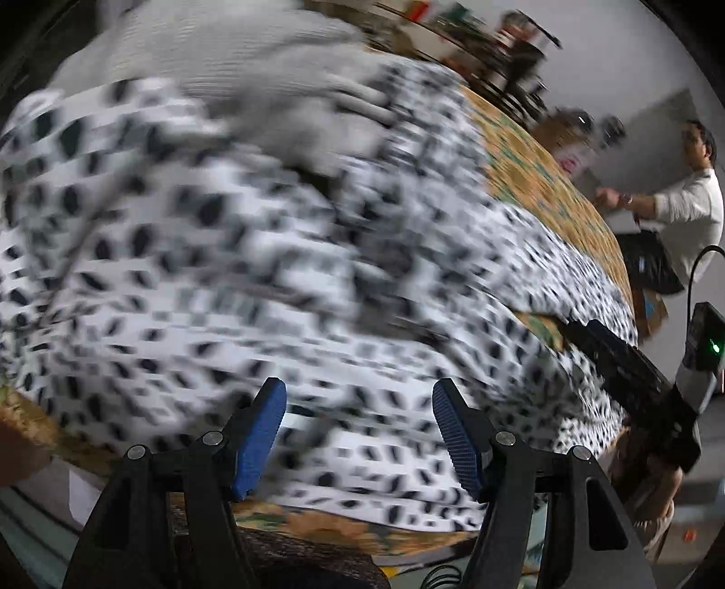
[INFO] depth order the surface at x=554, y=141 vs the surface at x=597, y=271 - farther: the surface at x=554, y=141
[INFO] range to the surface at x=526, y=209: 12.3 in
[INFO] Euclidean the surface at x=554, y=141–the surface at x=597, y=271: 104.8 in
